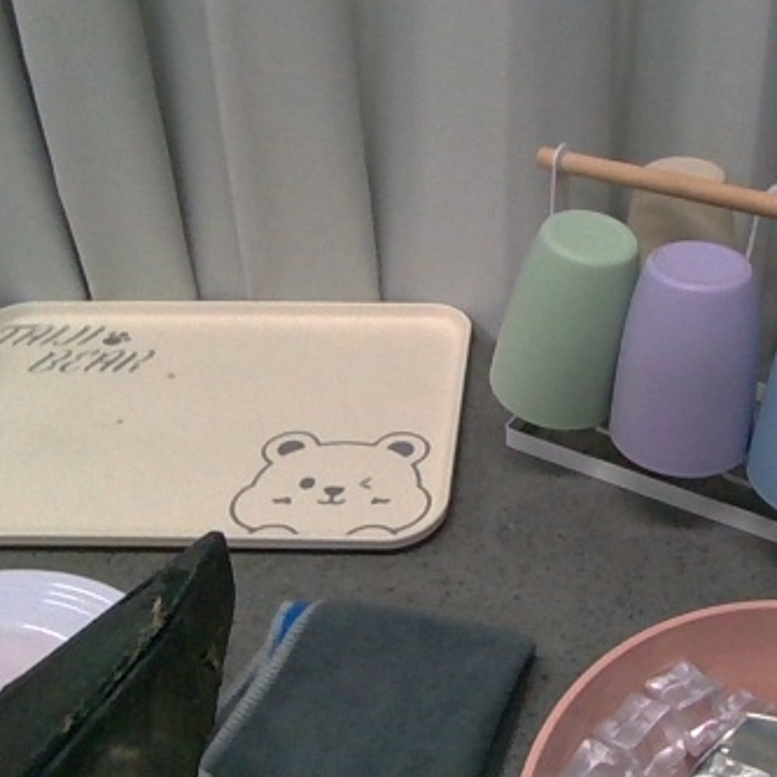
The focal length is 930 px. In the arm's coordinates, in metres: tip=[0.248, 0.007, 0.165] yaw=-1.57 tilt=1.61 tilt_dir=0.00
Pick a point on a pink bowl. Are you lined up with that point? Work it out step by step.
Pink bowl: at (603, 712)
Going straight down, the gripper lands: below the image
Offset right in the image ≈ 0.015 m
Offset up in the image ≈ 0.147 m
Image right, in the arm's axes = (cos(yaw), sin(yaw)) = (cos(-1.57), sin(-1.57)) = (0.001, -1.000)
Image up, in the arm's axes = (-sin(yaw), cos(yaw)) = (1.000, 0.001)
Move = offset right × image right + offset up × image up = 0.015 × (0.001, -1.000) + 0.147 × (1.000, 0.001) = (0.147, -0.015) m
Goal = tip + move = (0.248, 0.007) + (0.147, -0.015) = (0.395, -0.008) m
Length of the move = √(0.147² + (-0.015)²) = 0.148 m
Lined up (within 0.02 m)? 0.148 ≥ 0.02, so no
